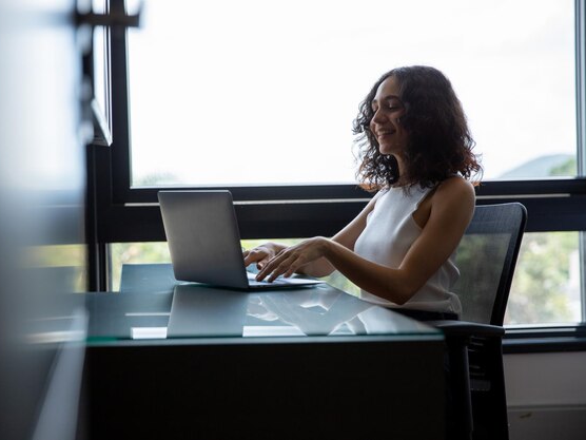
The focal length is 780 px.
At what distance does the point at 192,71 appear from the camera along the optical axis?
2.65 meters

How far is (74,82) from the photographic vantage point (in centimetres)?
93

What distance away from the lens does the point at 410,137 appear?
82.5 inches

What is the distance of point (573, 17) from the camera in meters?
2.81

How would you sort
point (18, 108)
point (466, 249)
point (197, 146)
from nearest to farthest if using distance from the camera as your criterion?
1. point (18, 108)
2. point (466, 249)
3. point (197, 146)

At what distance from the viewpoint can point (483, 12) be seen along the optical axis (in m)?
2.76

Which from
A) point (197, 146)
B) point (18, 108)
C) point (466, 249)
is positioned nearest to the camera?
point (18, 108)

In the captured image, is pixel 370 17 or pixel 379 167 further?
pixel 370 17

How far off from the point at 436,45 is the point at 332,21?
0.38m

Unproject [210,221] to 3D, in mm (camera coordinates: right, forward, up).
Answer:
(-167, 1566, -2)

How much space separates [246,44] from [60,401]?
2191 millimetres

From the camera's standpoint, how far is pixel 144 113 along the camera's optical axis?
262 cm

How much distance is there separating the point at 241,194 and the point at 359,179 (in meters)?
0.44

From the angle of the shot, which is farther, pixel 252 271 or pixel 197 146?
pixel 197 146

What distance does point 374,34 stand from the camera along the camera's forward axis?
2.74 meters

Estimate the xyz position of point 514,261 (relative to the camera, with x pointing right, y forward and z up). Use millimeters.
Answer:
(495, 1739, -92)

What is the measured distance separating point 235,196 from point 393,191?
2.19 ft

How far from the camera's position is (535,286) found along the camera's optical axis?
2.80 m

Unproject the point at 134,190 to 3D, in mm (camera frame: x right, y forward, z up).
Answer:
(-531, 2596, 99)

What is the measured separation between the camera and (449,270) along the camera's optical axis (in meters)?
1.97

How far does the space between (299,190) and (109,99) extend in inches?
48.4

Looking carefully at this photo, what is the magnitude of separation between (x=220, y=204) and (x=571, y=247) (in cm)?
171

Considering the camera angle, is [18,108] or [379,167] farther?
[379,167]
